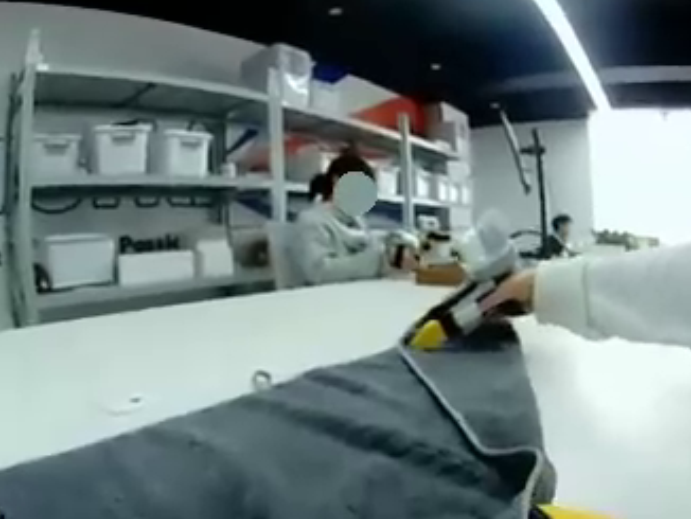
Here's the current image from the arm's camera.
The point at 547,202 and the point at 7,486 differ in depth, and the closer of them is the point at 7,486.
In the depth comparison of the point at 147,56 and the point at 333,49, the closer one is the point at 147,56.
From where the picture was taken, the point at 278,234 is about 1.9 meters away.
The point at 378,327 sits 0.8 meters from the camera.
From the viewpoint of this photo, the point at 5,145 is 2.0 meters away.
